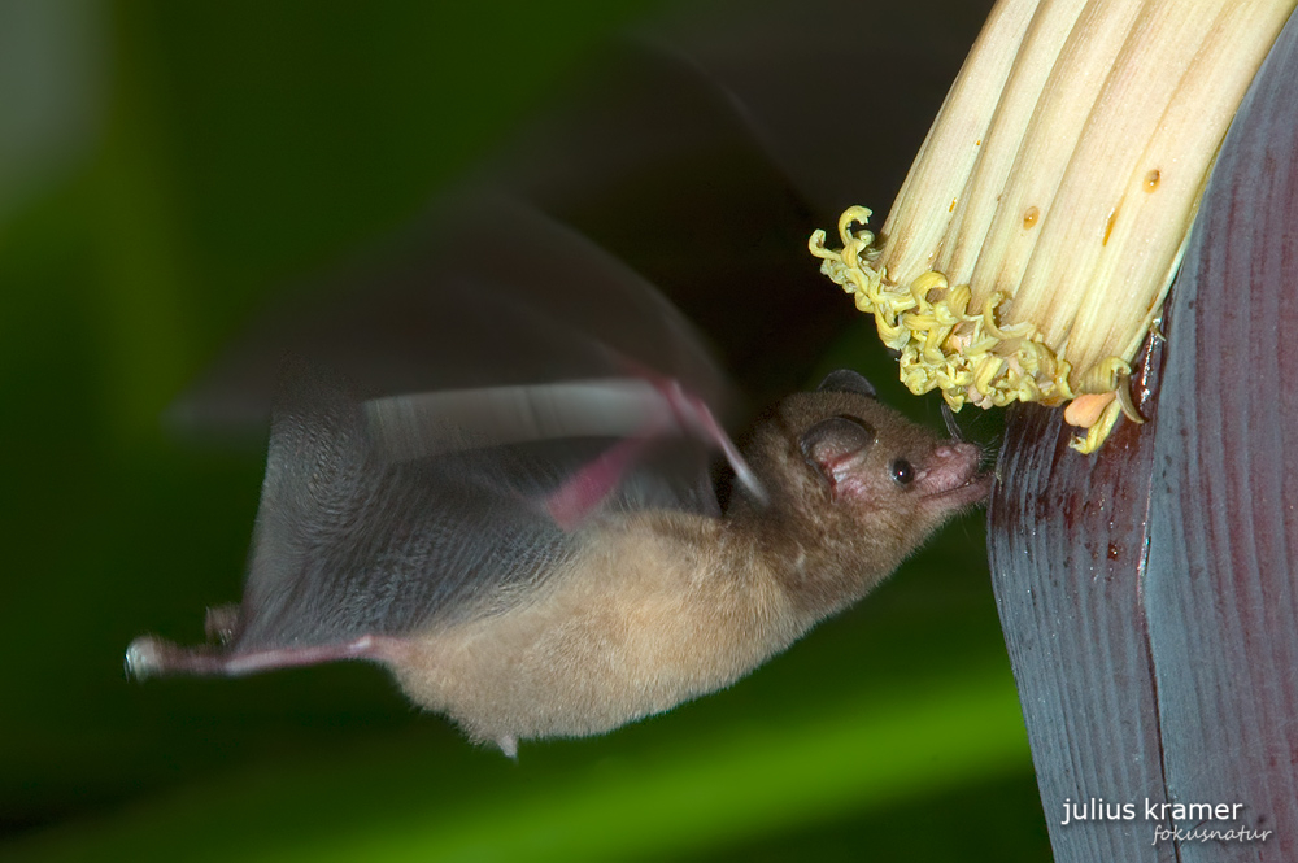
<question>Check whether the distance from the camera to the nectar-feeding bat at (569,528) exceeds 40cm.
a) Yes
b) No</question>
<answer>b</answer>
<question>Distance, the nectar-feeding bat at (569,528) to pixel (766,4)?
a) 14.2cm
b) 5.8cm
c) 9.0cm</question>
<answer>b</answer>
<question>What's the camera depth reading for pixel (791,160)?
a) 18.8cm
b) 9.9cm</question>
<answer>a</answer>
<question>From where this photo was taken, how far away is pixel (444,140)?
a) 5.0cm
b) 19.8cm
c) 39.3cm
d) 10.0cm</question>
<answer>b</answer>
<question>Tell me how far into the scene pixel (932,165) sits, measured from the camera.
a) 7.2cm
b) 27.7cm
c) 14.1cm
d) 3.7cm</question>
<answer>c</answer>
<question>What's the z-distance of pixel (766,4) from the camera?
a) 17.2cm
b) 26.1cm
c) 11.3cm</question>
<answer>a</answer>
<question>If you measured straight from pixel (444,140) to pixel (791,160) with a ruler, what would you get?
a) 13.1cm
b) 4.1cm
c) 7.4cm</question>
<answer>b</answer>
